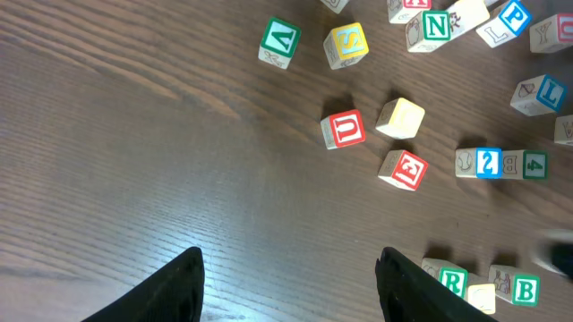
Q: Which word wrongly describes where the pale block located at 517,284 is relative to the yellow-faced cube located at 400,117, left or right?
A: Left.
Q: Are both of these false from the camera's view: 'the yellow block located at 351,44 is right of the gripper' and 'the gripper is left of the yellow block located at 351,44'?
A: No.
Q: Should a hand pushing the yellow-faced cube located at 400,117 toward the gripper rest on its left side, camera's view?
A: No.
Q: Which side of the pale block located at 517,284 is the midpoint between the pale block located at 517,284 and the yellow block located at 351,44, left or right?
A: Left.
